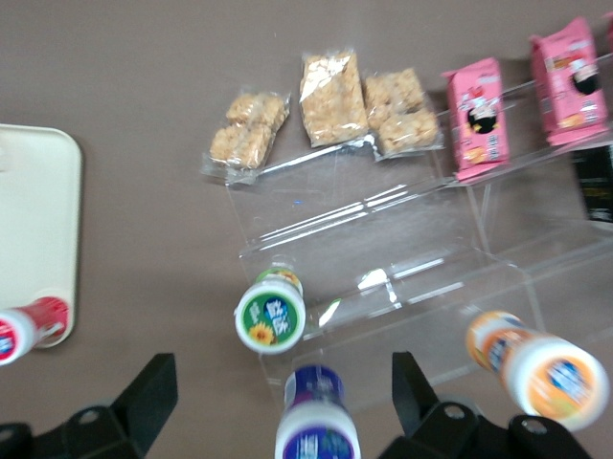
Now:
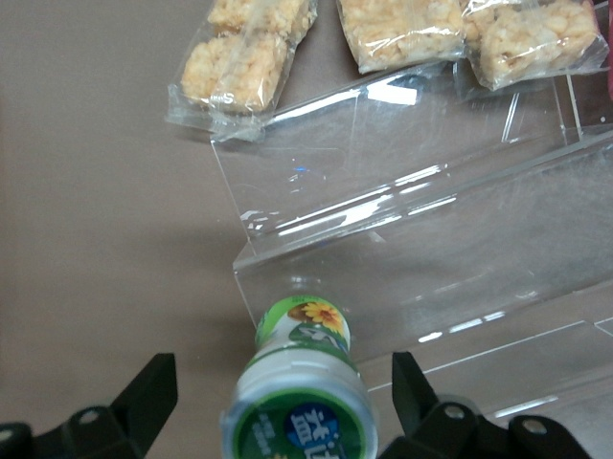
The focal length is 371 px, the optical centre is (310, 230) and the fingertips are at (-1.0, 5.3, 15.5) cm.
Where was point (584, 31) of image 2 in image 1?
[429, 128]
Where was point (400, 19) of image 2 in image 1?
[334, 118]
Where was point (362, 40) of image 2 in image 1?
[312, 130]
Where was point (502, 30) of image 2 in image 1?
[388, 126]
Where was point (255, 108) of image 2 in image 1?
[252, 166]
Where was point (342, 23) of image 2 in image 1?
[303, 118]
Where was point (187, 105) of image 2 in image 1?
[213, 164]
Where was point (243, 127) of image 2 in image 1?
[245, 176]
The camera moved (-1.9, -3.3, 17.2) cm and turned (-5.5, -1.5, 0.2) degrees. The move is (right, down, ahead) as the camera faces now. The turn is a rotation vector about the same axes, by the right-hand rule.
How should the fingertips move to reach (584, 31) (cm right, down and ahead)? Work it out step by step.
In image 1: (429, 128)
Lens distortion: small
Without the rotation = (429, 128) rotated by (5.5, 1.5, -0.2) degrees = (443, 87)
Shift in x = 443 - 584 = -141 px
Pixels from centre = 443 - 310 = 133 px
Depth = (focal length * move right - pixels from centre * move ahead) / shift = (371 * (-1.9) - 133 * 17.2) / (-141) = (-704.9 - 2287.6) / (-141) = -2992.5 / (-141) = 21.2 cm
Right of the camera ≈ 15.8 cm
Down from the camera ≈ -11.5 cm
Offset = (right, down, depth) - fingertips = (15.8, -11.5, 21.2) - (-1.0, 5.3, 15.5) = (16.8, -16.8, 5.7) cm
Would the fingertips close on that exact spot? no
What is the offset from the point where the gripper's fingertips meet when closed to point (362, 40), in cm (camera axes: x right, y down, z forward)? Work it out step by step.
In image 1: (312, 130)
Lens distortion: small
Without the rotation = (312, 130) rotated by (5.5, 1.5, -0.2) degrees = (322, 91)
Shift in y = 91 - 40 = 51 px
Pixels from centre = 91 - 230 = -139 px
Depth = (focal length * move down - pixels from centre * move ahead) / shift = (371 * (-3.3) - (-139) * 17.2) / 51 = (-1224.3 - (-2390.8)) / 51 = 1166.5 / 51 = 22.9 cm
Right of the camera ≈ 3.2 cm
Down from the camera ≈ -11.9 cm
Offset = (right, down, depth) - fingertips = (3.2, -11.9, 22.9) - (-1.0, 5.3, 15.5) = (4.2, -17.2, 7.4) cm
Would the fingertips close on that exact spot? no
